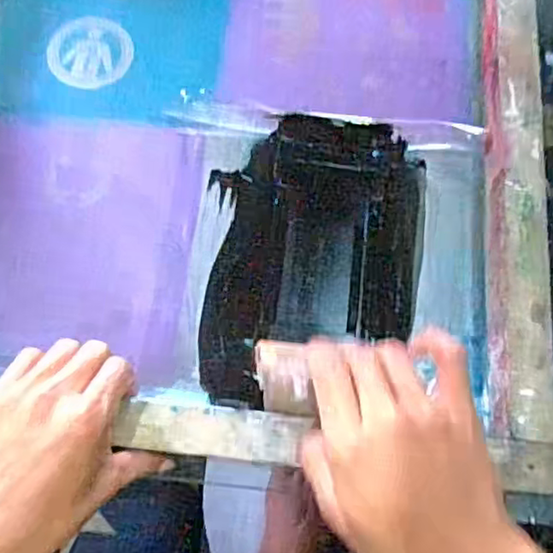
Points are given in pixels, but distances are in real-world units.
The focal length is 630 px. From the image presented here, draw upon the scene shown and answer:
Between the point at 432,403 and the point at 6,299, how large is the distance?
29.5cm

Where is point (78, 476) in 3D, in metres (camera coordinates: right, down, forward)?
(-0.102, 0.103, 0.323)

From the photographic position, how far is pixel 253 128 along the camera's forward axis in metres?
0.49

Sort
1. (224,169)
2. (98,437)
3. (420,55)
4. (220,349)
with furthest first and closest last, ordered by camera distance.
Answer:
(420,55), (224,169), (220,349), (98,437)

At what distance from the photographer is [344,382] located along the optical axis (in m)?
0.33

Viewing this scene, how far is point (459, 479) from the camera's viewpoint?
11.98 inches

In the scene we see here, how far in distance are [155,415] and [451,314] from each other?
219 millimetres

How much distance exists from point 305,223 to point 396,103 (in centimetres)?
13.1

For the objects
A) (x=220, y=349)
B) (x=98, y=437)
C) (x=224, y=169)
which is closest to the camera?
(x=98, y=437)

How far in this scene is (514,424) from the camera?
0.40 m

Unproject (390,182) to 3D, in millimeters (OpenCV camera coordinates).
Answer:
(86, -72, 489)

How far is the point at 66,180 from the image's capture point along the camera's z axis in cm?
47.5

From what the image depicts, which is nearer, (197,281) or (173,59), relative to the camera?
(197,281)

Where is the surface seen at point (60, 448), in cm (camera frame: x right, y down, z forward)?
(-10.8, 8.6, 31.3)

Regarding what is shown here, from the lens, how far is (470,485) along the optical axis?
1.003ft

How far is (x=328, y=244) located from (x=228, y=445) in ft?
0.55

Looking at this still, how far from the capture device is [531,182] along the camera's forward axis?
1.491 ft

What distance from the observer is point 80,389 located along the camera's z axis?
1.098ft

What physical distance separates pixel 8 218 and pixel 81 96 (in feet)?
0.38

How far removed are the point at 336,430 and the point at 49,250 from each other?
258 millimetres

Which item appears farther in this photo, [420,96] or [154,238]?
[420,96]

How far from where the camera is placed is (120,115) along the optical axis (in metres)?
0.49
